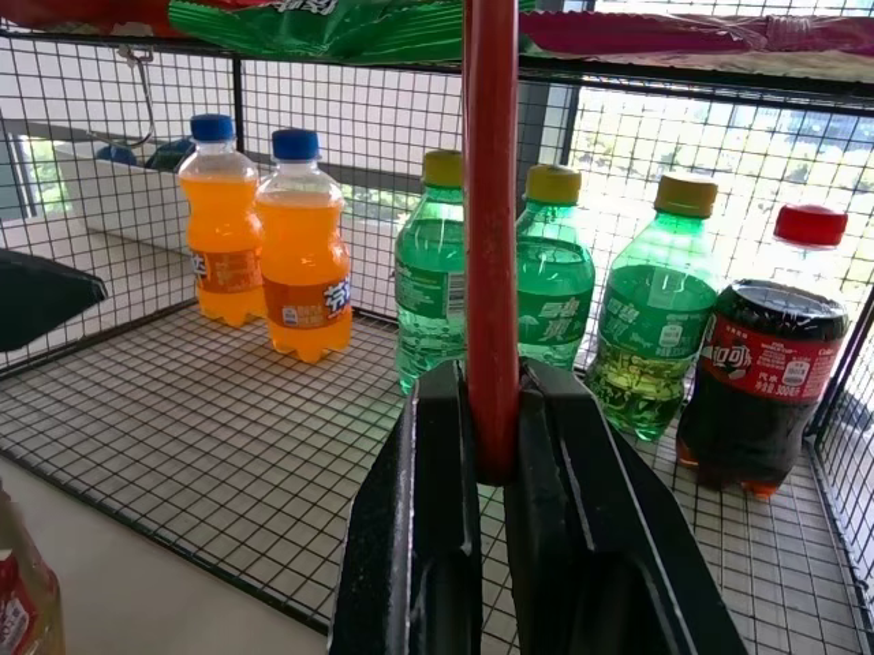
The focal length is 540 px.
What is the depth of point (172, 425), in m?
0.323
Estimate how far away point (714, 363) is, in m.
0.289
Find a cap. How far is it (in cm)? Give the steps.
Location: (687, 194)
Edges: (658, 188), (714, 200)
Size in the image = sqrt((714 - 658)**2 + (200 - 188)**2) = 57 px
True size ~ 2.9 cm
Distance from the camera = focal length * true size / size in the image = 540 * 2.9 / 57 = 27.5 cm
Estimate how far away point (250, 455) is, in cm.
30.5
